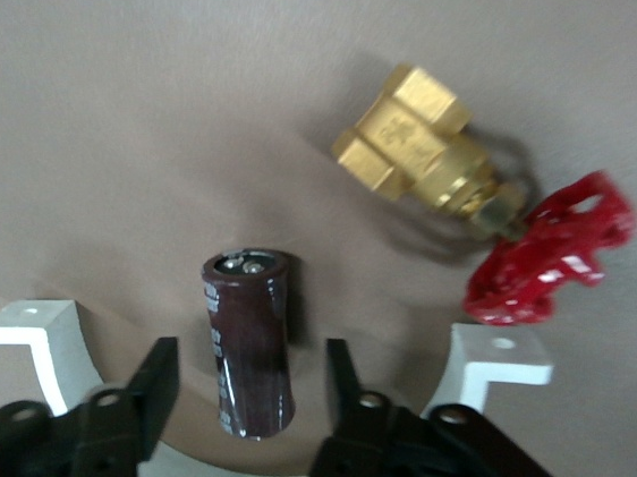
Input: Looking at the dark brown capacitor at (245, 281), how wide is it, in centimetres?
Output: 2.4 cm
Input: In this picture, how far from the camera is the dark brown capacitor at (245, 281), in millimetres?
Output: 136 mm
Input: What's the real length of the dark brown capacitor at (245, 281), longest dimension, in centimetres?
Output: 6.3 cm
